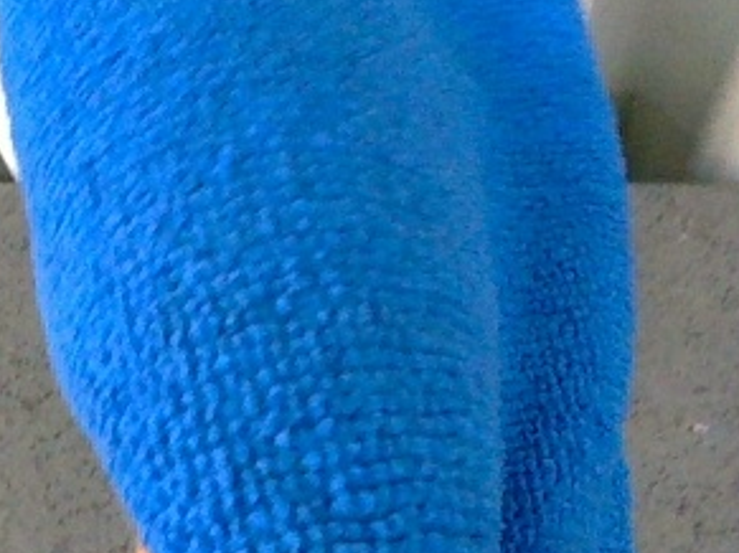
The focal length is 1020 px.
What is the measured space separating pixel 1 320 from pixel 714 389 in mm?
256

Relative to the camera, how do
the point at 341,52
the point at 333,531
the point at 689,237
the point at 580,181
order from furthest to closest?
the point at 689,237, the point at 580,181, the point at 341,52, the point at 333,531

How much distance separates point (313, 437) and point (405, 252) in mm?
19

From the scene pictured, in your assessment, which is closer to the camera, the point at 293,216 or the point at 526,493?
the point at 293,216

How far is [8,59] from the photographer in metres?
0.102

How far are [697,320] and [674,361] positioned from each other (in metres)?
0.020

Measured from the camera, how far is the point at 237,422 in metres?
0.070

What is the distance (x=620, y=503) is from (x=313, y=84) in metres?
0.076

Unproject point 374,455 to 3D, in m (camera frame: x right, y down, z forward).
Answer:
(0.000, 0.012, 0.070)

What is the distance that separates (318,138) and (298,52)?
1.1cm

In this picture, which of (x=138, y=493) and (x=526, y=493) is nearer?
(x=138, y=493)

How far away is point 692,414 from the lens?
13.70 inches

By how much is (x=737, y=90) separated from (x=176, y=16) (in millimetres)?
342

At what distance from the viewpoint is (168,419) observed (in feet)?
0.236

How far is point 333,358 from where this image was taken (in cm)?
7.3

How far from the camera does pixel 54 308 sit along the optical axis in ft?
0.274

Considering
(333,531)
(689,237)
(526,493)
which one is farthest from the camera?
(689,237)

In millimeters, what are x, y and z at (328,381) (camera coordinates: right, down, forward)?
(-3, 8, 72)

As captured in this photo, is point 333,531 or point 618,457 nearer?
point 333,531

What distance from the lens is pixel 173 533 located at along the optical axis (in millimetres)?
69

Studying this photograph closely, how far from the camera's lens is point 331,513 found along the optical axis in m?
0.067

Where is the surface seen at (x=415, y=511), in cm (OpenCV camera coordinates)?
(0.3, 1.6, 6.9)

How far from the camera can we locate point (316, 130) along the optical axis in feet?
0.284
